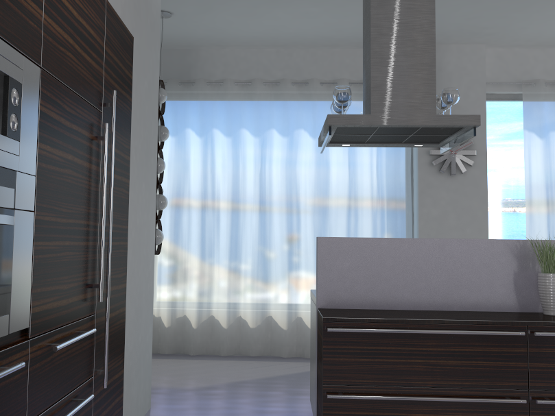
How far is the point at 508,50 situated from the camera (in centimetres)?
700

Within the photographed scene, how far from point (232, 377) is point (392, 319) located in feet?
9.02

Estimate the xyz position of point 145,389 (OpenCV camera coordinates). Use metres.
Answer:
(-0.96, 1.32, 4.42)

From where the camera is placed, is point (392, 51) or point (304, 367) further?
point (304, 367)

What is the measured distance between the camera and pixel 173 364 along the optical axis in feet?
20.4

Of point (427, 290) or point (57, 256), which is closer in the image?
point (57, 256)

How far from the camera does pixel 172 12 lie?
589 cm

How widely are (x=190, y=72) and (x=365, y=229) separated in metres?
2.69

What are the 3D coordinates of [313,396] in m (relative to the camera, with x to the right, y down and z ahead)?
(0.24, 1.26, 4.12)

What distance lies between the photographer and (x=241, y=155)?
22.6ft

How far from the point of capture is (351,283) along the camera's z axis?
3846 millimetres

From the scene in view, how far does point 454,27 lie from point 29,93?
5193mm

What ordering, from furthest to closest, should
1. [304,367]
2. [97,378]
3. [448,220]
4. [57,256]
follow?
[448,220] → [304,367] → [97,378] → [57,256]

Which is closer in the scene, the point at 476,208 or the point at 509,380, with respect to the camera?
the point at 509,380

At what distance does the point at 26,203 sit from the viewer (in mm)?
2112

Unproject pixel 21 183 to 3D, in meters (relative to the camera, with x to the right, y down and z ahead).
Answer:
(-0.89, -0.09, 2.07)

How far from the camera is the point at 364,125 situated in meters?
3.97

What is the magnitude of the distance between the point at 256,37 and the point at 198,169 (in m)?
1.59

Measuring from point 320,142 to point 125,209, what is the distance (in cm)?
173

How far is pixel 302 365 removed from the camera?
633 centimetres

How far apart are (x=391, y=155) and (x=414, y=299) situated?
3.27 meters

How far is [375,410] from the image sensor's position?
3338mm

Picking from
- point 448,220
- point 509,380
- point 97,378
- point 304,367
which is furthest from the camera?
point 448,220
